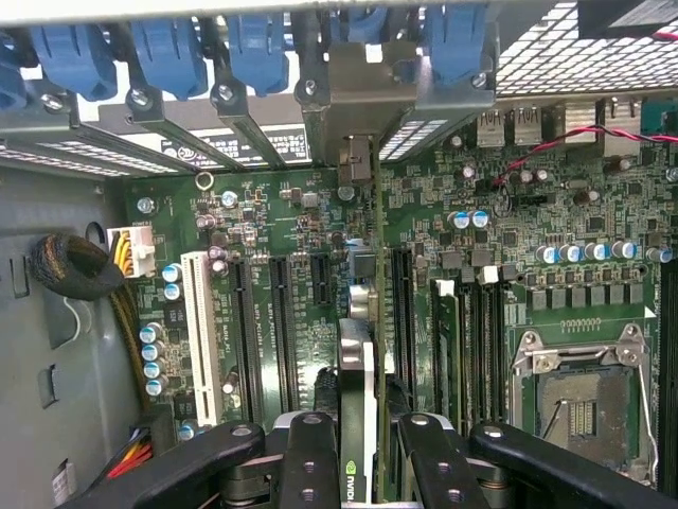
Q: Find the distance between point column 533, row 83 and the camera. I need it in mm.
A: Depth: 158 millimeters.
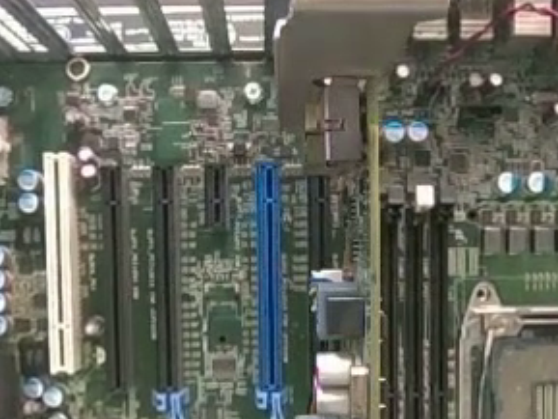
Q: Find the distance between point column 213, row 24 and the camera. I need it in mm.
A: Depth: 275 millimeters.
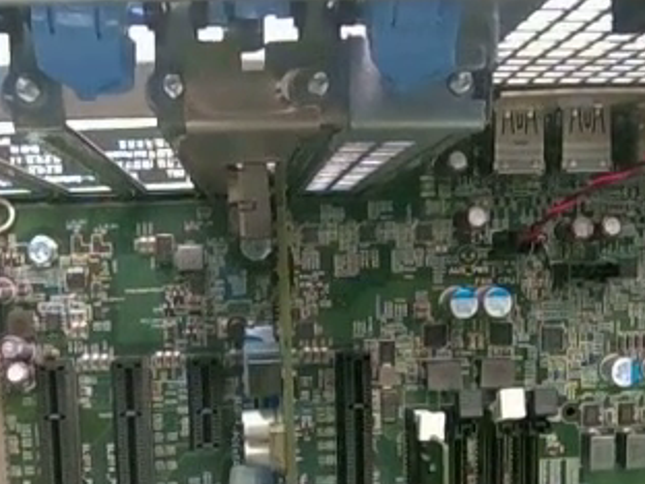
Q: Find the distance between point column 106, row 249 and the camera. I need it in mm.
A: Depth: 222 millimeters.
